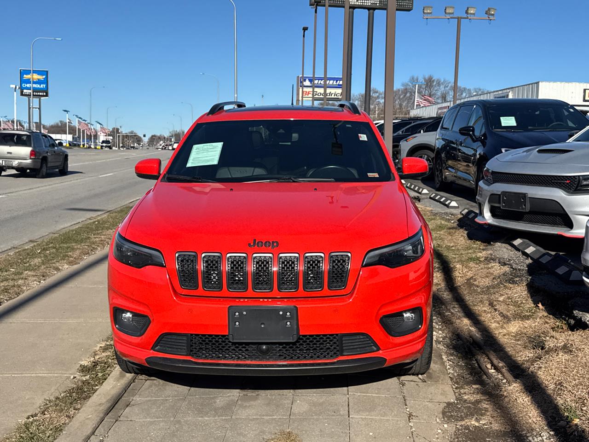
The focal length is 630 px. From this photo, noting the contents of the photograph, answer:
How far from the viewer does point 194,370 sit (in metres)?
3.42

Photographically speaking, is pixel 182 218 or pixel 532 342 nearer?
pixel 182 218

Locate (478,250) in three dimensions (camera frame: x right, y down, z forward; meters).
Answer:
(2.10, 0.34, 7.12)

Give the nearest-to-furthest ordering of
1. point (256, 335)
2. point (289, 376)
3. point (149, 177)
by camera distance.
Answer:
point (256, 335), point (289, 376), point (149, 177)

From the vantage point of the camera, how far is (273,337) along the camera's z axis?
10.8ft

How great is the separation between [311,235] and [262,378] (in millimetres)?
1191

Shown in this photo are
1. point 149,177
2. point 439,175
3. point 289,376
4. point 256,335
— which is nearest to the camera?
point 256,335

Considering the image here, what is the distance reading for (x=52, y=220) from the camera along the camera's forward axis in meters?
11.9

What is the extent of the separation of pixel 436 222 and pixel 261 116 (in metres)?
4.79

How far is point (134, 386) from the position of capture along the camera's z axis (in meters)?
3.97

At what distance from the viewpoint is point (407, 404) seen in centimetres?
367

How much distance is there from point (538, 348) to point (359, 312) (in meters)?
1.72

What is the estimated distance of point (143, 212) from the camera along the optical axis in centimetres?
389

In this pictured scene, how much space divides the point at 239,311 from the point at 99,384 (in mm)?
1334

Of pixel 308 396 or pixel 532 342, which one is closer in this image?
pixel 308 396

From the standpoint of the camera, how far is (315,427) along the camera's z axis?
11.1ft

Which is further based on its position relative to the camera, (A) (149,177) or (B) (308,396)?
(A) (149,177)

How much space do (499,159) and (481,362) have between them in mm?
3375

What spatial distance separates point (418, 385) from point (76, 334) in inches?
106

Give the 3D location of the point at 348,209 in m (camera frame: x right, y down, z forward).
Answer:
(0.33, -0.07, 3.78)

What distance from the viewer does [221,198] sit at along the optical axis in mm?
4031

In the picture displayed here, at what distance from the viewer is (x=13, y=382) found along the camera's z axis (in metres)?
4.00

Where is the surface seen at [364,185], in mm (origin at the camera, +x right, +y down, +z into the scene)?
(490, -246, 4375)
